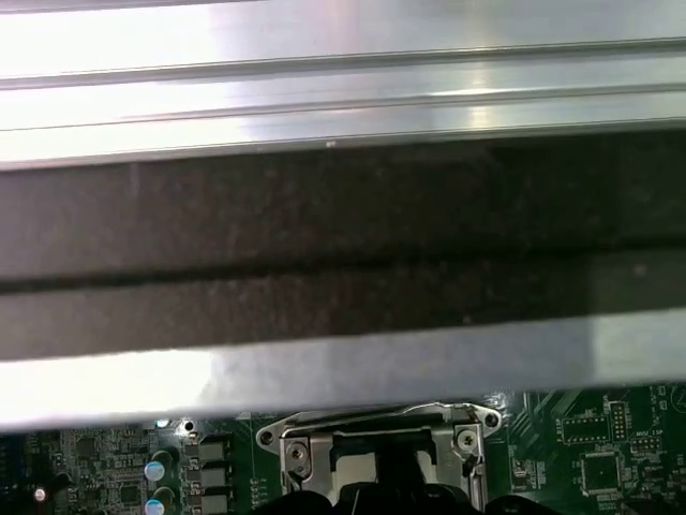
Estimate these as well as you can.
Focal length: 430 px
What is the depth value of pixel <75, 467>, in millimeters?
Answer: It's 174 millimeters away.
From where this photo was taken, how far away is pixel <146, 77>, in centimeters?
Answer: About 20.4 centimeters.
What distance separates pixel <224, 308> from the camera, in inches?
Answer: It's roughly 1.2 inches from the lens.
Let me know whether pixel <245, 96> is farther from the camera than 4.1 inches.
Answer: yes
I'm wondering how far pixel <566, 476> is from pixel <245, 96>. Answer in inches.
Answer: 8.9 inches or so.
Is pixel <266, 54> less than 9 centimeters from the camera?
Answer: no
